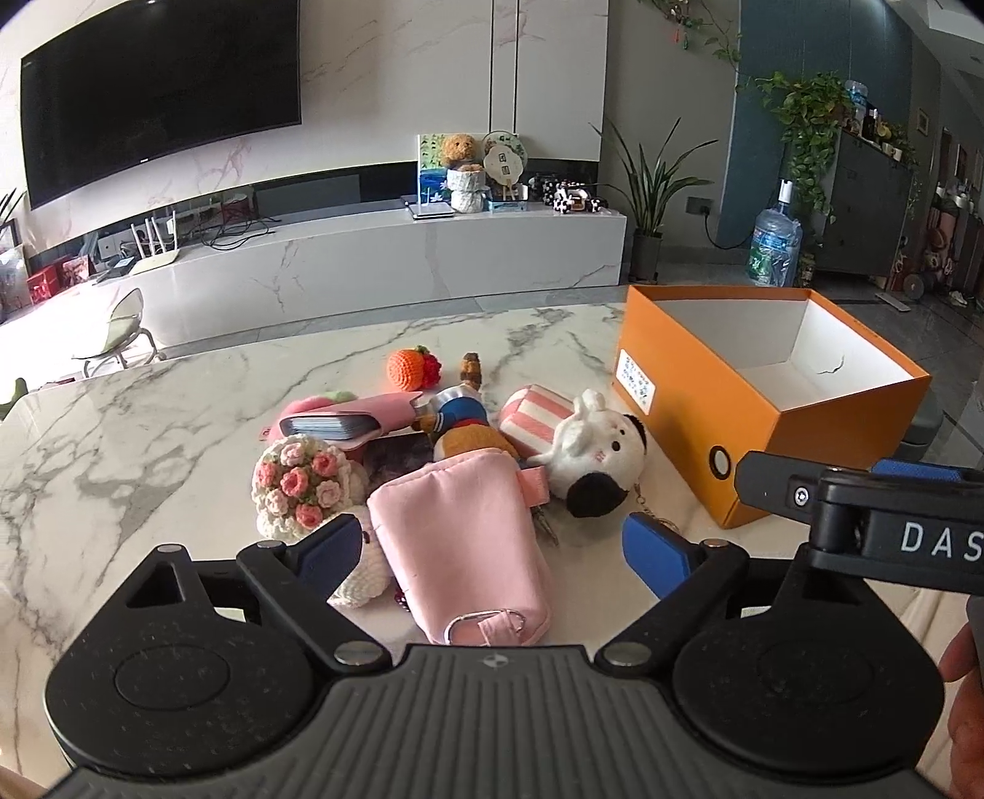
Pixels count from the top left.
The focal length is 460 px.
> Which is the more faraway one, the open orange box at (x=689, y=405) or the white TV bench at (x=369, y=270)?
white TV bench
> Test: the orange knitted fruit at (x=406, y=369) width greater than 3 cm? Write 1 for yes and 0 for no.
1
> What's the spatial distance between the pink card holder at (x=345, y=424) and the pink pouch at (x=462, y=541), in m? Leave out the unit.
0.115
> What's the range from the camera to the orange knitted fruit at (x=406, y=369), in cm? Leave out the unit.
45.4
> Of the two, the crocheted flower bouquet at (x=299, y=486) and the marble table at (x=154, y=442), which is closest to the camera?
crocheted flower bouquet
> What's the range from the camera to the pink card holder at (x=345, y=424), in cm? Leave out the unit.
30.0
